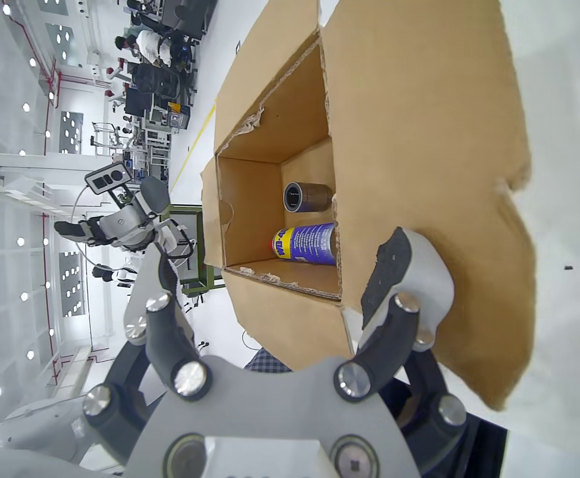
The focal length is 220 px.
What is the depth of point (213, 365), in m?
0.060
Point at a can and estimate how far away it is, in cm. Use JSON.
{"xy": [313, 244], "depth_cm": 33.1}
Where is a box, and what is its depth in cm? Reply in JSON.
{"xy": [395, 105], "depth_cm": 13.3}
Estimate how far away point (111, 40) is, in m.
4.417
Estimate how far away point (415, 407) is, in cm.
6.5
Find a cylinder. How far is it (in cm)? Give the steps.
Location: (301, 196)
Edges: (308, 183), (308, 212)
Span in pixels = 212 - 183 = 29 px
Physical span ≈ 4.6 cm
Depth = focal length × physical span / span in pixels = 220 × 4.6 / 29 = 34.9 cm
